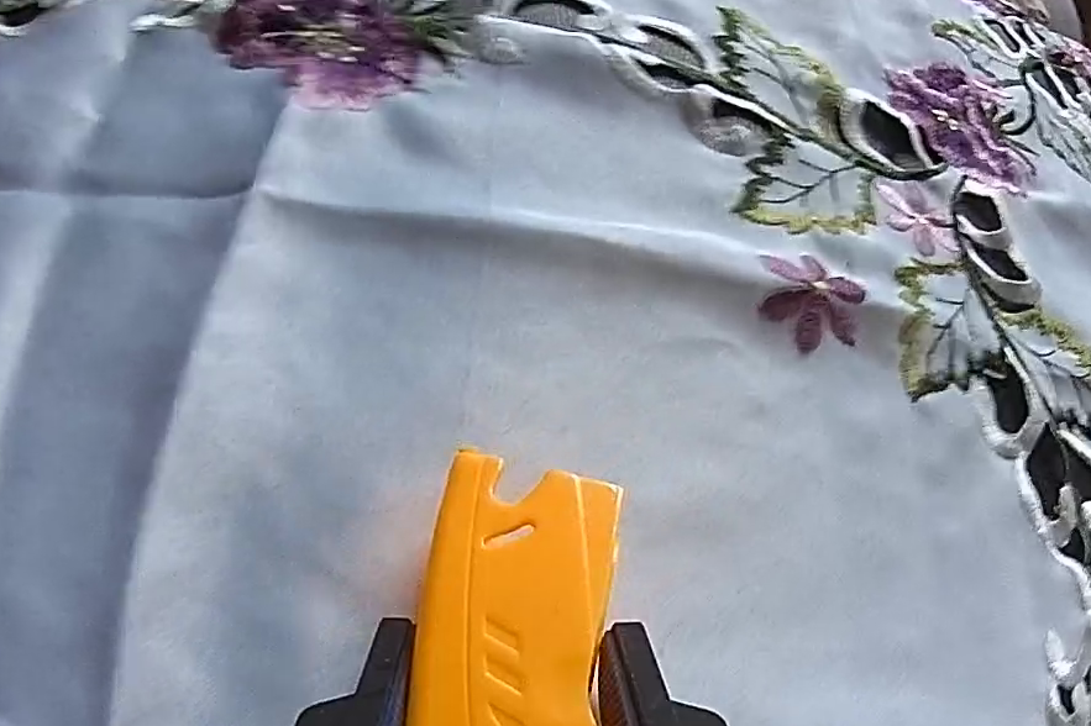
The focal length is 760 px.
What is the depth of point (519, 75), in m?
0.185
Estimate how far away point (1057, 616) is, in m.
0.150
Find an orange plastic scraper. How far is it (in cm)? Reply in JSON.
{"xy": [513, 668], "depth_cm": 10.3}
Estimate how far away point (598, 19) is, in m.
0.201
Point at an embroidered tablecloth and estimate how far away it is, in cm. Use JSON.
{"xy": [17, 445], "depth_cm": 12.7}
